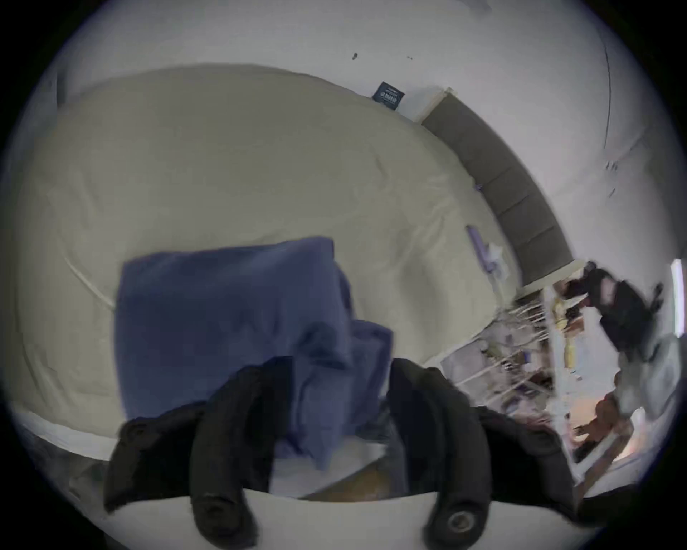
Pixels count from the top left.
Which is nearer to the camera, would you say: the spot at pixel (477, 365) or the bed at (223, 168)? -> The bed at (223, 168)
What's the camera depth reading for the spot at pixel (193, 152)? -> ~20.6 centimetres
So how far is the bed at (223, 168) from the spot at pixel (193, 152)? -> ~6.4 centimetres
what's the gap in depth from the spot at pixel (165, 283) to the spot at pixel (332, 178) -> ~18.3 centimetres
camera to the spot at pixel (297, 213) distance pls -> ~25.5 centimetres
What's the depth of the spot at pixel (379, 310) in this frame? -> ~26.7 centimetres
